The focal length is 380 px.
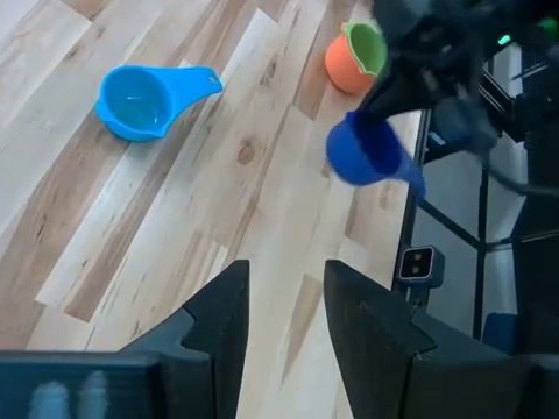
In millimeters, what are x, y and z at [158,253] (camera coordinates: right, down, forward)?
(-110, 40, 338)

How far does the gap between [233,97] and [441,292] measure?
1794 mm

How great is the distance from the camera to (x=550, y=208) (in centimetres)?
234.0

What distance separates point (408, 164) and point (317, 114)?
15.7 centimetres

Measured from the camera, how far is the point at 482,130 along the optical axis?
290 mm

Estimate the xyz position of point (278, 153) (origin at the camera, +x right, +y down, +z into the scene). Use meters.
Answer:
(-0.001, -0.067, 0.448)

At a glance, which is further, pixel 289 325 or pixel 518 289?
pixel 518 289

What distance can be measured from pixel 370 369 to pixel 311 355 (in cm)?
35.0

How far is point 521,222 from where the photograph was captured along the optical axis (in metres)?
2.446

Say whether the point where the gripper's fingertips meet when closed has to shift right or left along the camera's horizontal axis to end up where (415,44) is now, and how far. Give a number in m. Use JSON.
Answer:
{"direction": "right", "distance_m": 0.100}

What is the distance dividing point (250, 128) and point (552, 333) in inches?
50.01

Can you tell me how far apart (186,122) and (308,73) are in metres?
0.205

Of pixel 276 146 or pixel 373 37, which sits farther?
pixel 373 37

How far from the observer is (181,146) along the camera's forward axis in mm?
378

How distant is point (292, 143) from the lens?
464 millimetres

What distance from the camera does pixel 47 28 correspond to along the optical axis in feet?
1.085

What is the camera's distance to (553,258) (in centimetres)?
214.3

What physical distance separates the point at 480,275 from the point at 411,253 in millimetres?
1935

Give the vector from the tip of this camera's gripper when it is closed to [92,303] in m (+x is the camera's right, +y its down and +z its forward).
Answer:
(-0.156, 0.056, 0.187)

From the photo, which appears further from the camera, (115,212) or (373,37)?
(373,37)

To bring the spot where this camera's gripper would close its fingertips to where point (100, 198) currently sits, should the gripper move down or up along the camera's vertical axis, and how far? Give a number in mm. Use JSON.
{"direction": "up", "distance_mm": 30}

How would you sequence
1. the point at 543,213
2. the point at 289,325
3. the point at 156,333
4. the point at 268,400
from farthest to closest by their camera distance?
the point at 543,213 → the point at 289,325 → the point at 268,400 → the point at 156,333

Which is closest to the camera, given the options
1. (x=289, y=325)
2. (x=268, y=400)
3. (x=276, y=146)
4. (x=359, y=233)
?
(x=268, y=400)

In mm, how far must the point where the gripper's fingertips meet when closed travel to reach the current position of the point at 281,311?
299

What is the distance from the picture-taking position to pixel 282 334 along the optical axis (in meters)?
0.389

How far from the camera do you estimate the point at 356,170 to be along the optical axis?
36.7cm

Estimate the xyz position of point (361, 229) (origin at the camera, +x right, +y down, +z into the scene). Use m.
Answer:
(0.105, 0.026, 0.494)
